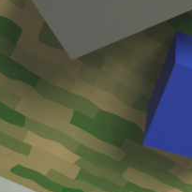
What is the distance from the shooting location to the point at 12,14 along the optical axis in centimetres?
16.8

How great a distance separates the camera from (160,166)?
20.4 cm

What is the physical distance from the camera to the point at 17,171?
22.8cm

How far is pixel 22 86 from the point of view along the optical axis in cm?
19.0

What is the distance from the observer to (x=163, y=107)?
14.3 centimetres
